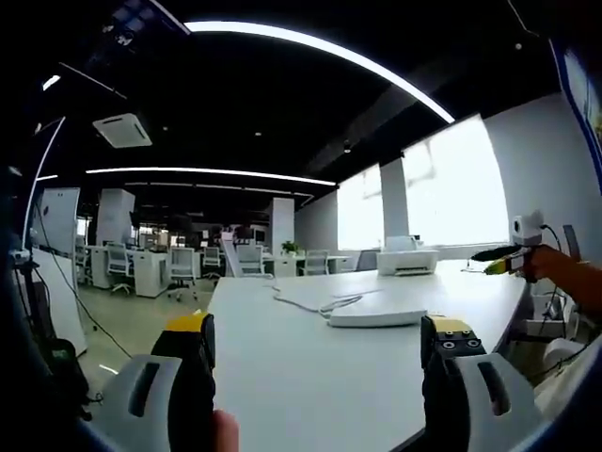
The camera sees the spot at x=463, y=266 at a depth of 1.25 m.
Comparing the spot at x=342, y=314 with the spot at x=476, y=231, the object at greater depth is the spot at x=476, y=231.
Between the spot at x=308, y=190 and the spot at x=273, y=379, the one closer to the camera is the spot at x=273, y=379.
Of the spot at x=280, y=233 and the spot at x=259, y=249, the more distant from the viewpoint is the spot at x=280, y=233.
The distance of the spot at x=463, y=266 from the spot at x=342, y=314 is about 1.42 m.
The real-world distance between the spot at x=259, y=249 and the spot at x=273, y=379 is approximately 3.12 m.
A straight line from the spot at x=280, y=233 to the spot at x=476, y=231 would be 5.26 m long.
